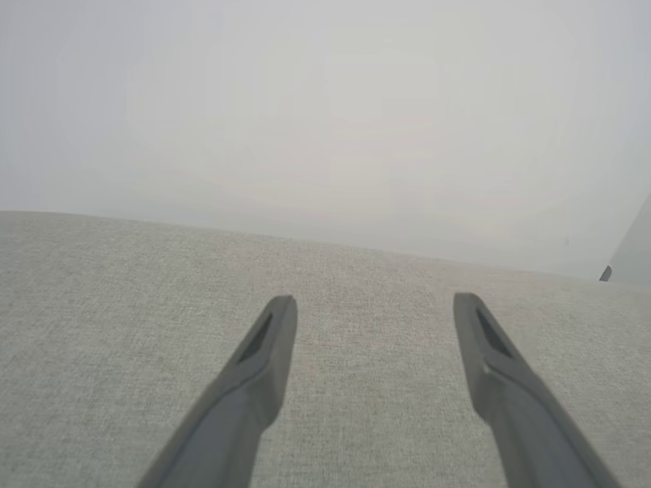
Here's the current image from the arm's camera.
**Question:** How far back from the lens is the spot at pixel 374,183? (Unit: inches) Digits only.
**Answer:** 22.6

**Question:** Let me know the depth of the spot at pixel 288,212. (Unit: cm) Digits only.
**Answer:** 60.3

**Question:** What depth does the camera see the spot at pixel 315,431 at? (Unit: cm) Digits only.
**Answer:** 19.3

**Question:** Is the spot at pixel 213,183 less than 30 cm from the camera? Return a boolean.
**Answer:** False

